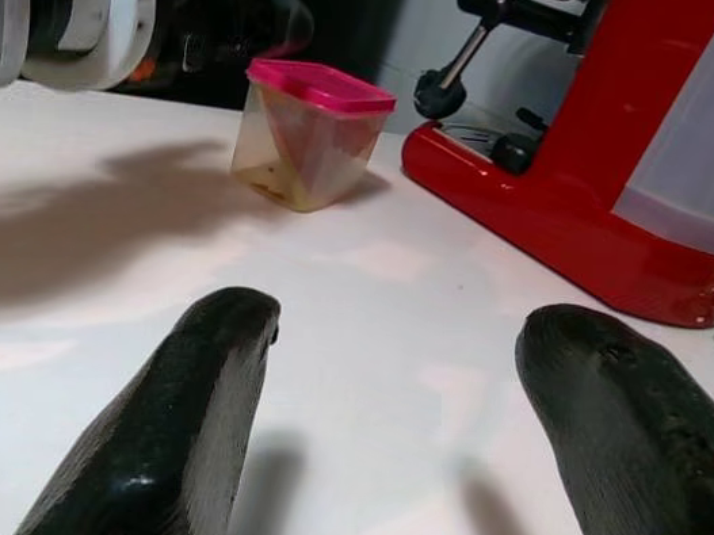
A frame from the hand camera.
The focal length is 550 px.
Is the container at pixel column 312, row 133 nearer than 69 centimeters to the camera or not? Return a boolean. true
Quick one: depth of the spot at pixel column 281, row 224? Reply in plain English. The spot at pixel column 281, row 224 sits 29.6 centimeters from the camera.
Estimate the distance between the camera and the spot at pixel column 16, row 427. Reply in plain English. The estimated depth of the spot at pixel column 16, row 427 from the camera is 13.8 centimeters.
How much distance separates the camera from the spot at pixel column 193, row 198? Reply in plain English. The photo places the spot at pixel column 193, row 198 at a depth of 28.7 centimeters.
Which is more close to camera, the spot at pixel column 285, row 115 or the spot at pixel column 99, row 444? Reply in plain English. Out of the spot at pixel column 285, row 115 and the spot at pixel column 99, row 444, closest to the camera is the spot at pixel column 99, row 444.
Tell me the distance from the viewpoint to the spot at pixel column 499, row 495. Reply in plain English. The range from the camera to the spot at pixel column 499, row 495 is 17.2 centimeters.
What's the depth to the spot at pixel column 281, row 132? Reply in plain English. The distance from the camera to the spot at pixel column 281, row 132 is 29.6 centimeters.
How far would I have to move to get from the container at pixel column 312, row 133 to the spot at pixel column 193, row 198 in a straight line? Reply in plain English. Between the container at pixel column 312, row 133 and the spot at pixel column 193, row 198, the distance is 7.2 centimeters.
